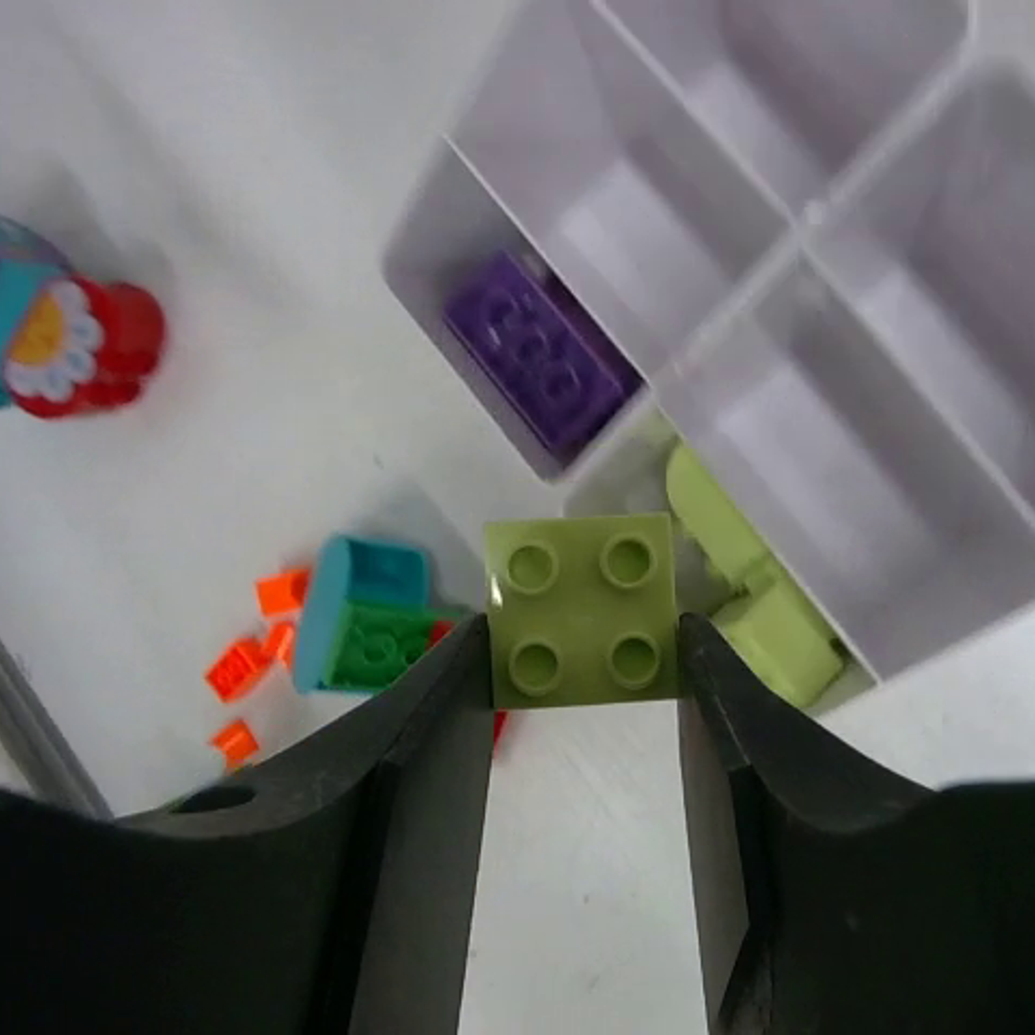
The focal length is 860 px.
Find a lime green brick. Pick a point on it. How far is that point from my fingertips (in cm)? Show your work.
Where the fingertips would meet: at (589, 634), depth ≈ 14.9 cm
Lime green brick: at (583, 604), depth ≈ 14.3 cm
Ahead = object depth - fingertip depth = 14.3 - 14.9 = -0.6 cm
Right of the fingertips ≈ -0.1 cm
Down from the fingertips ≈ -0.6 cm
Total distance = √(ahead² + right² + down²) = √((-0.6)² + (-0.1)² + (-0.6)²) = 0.9 cm
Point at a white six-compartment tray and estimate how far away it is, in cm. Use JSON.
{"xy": [947, 367], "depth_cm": 28.4}
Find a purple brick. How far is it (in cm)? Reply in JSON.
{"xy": [540, 346], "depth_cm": 28.1}
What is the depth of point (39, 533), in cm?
39.6
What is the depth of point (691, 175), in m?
0.292
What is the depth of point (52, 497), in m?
0.393
